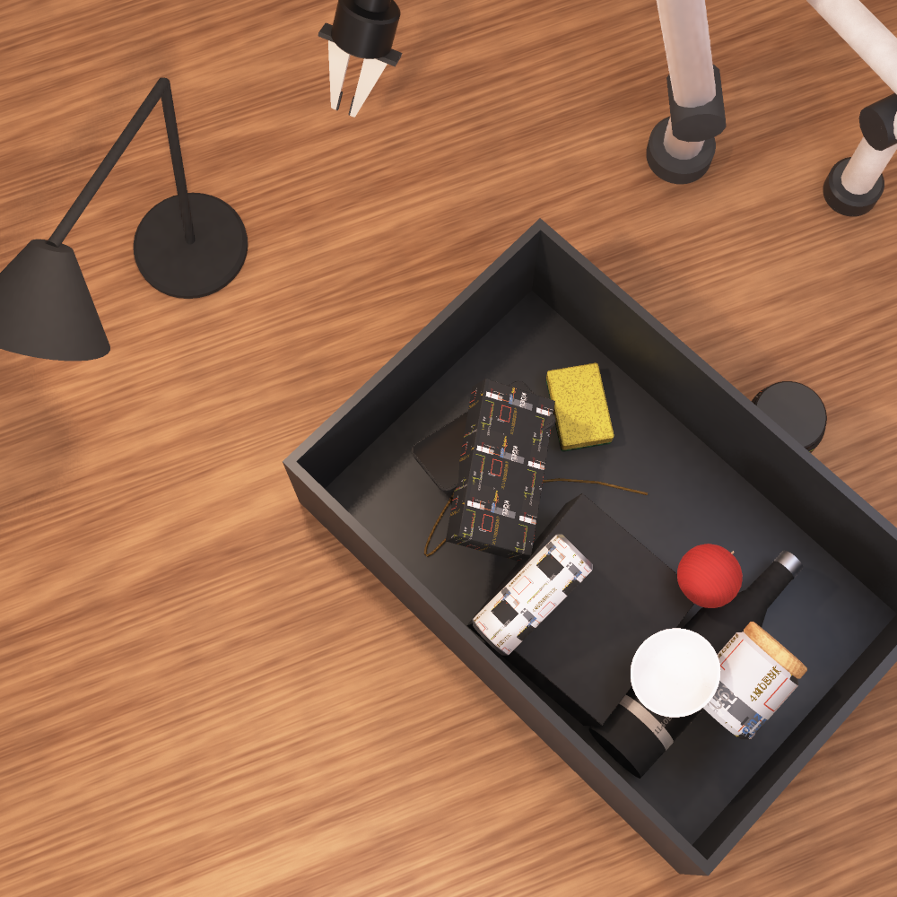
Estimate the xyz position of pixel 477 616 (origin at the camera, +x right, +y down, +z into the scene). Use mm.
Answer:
(30, 176, 1397)

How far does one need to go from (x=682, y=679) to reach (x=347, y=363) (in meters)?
0.56

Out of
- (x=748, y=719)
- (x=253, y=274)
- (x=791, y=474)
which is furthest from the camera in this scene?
(x=253, y=274)

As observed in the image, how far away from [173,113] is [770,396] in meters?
0.73

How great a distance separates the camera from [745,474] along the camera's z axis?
5.168 ft

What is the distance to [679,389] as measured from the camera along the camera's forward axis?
153.6 cm

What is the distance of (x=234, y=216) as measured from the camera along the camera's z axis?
65.79 inches

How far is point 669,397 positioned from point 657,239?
0.23 m

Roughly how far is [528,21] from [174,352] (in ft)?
2.12

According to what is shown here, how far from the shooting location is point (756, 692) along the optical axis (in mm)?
1365

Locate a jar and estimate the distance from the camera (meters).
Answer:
[753,681], 1.365 meters

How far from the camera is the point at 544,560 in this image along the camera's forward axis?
1385 millimetres

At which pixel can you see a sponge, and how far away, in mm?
(579, 407), 1585 mm

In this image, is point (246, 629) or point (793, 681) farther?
point (246, 629)

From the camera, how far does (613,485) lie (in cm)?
158.2

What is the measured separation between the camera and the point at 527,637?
56.26 inches

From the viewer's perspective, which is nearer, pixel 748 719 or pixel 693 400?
pixel 748 719

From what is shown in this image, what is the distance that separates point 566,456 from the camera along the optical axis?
1595mm

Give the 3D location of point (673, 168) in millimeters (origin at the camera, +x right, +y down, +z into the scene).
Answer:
(281, -351, 1672)
